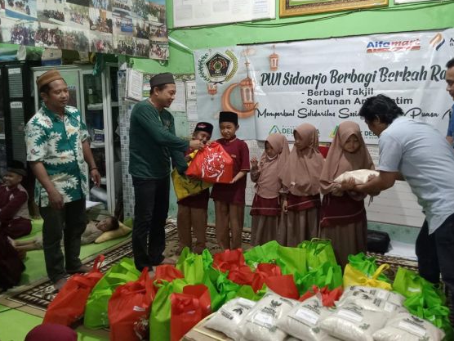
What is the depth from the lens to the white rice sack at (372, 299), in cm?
192.6
